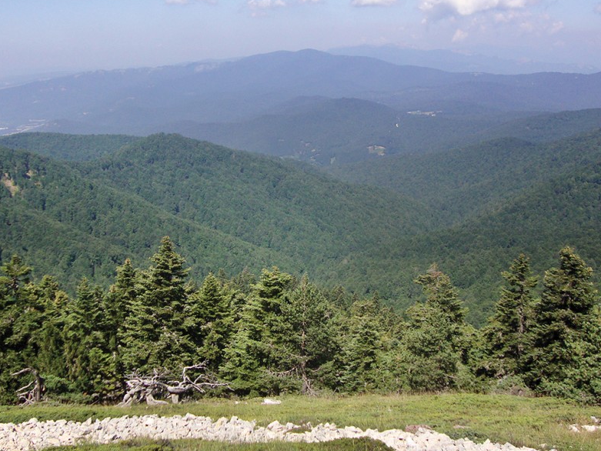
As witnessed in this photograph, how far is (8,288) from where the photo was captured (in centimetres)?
2649

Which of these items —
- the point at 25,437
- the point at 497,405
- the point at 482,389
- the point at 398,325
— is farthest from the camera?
the point at 398,325

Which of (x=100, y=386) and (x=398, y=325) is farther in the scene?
(x=398, y=325)

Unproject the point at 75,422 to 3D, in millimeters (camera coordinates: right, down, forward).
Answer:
(-8053, 7138, 15650)

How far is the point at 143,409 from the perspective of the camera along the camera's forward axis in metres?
18.1

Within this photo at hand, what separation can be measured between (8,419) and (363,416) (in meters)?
13.1

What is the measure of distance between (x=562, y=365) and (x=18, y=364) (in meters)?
28.2

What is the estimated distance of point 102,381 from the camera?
2381 cm

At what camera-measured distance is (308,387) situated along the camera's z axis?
944 inches

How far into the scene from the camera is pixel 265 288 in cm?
2611

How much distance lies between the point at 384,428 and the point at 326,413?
305 centimetres

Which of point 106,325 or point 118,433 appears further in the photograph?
point 106,325

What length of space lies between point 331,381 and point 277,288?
6337 millimetres

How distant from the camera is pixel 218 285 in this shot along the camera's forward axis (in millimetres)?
28898

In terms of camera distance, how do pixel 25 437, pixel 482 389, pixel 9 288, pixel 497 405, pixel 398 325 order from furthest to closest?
pixel 398 325
pixel 9 288
pixel 482 389
pixel 497 405
pixel 25 437

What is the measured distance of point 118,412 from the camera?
677 inches

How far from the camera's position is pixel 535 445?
40.3ft

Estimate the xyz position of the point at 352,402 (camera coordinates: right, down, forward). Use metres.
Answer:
(2.46, 8.30, 19.77)

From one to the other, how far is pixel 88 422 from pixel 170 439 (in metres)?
3.58

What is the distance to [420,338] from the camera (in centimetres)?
2350

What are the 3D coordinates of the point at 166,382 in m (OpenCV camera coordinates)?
(-7.06, 8.40, 22.93)

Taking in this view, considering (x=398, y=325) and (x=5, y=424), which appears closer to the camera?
(x=5, y=424)

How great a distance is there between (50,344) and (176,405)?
9.88 m
